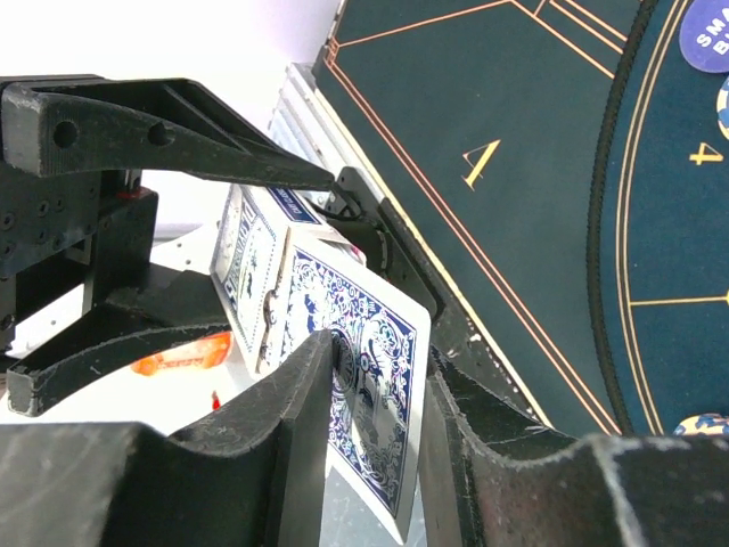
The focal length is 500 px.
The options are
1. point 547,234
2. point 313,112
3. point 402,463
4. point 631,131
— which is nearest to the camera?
point 402,463

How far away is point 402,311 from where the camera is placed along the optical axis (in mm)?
119

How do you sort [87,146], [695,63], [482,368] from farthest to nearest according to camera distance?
[482,368]
[695,63]
[87,146]

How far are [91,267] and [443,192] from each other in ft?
0.942

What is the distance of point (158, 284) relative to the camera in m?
0.236

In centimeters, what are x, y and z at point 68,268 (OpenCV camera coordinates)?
(-12.0, -0.2, 20.3)

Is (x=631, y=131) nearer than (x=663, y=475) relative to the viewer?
No

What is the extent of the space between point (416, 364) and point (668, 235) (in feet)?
0.744

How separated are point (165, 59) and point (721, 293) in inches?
22.44

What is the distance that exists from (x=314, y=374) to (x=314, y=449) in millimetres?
15

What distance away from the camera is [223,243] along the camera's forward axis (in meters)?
0.233

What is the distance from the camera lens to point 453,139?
1.337 ft

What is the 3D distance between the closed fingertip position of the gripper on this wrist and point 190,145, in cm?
10.1

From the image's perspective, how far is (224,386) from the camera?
86.8 centimetres

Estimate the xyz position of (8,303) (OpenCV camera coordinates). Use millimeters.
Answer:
(-121, 10, 169)

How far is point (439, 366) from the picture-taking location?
0.109 meters

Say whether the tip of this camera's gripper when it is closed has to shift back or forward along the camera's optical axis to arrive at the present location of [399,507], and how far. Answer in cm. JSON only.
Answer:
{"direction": "back", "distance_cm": 3.0}

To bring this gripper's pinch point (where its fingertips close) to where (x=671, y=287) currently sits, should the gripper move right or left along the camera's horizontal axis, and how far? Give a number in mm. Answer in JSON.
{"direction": "right", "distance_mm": 170}

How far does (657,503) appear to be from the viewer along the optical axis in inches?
1.18

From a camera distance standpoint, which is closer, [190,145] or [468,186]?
[190,145]

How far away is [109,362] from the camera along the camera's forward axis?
0.200 m

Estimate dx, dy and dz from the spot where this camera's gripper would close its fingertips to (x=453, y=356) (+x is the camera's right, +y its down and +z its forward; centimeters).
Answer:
(7.4, 4.2, 27.0)

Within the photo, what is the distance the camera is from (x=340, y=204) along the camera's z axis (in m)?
0.532

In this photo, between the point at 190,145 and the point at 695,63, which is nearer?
the point at 190,145

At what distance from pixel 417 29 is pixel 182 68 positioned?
0.965 ft

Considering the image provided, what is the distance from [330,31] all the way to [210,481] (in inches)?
23.41

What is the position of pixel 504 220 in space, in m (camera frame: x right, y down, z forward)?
(0.104, -0.040, 0.368)
